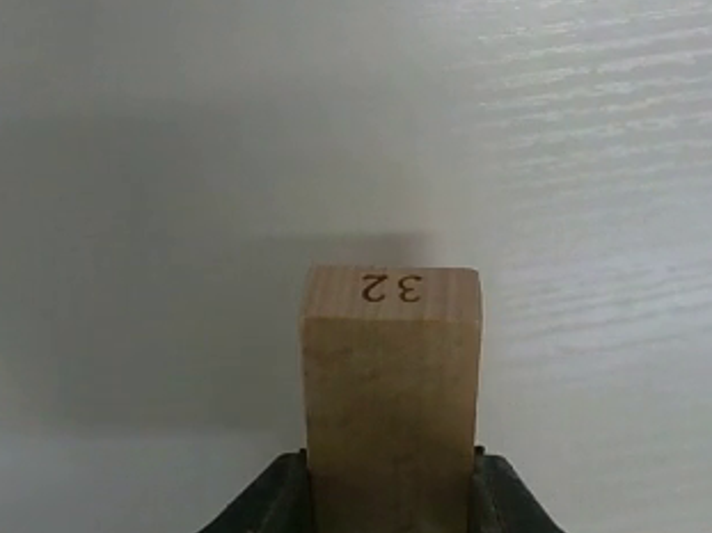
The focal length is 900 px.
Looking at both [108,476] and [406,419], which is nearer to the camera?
[406,419]

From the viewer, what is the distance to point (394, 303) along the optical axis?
12.0 cm

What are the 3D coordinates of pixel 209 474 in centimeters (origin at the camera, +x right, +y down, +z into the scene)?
(-2.6, 3.8, 16.2)

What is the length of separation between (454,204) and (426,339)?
0.106ft

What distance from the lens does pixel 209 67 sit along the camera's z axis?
13.5cm

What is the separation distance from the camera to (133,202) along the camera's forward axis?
0.14 meters

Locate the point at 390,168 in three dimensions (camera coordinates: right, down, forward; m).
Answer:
(0.005, -0.015, 0.141)

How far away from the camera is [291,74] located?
13.5cm

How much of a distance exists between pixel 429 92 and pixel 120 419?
7.7 cm

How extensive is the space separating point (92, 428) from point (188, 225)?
42 millimetres

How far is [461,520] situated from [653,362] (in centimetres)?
4.8

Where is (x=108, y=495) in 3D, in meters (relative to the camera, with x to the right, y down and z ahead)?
(-0.045, 0.042, 0.163)

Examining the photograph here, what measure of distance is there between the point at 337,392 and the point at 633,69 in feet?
0.21

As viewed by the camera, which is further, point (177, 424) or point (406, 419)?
point (177, 424)

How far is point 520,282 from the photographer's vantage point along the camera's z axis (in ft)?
0.49

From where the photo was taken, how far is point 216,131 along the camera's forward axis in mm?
138

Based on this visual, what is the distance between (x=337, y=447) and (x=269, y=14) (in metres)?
0.06

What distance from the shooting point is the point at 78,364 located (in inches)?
6.03

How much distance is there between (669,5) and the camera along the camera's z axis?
0.13m

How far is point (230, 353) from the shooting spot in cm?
15.3
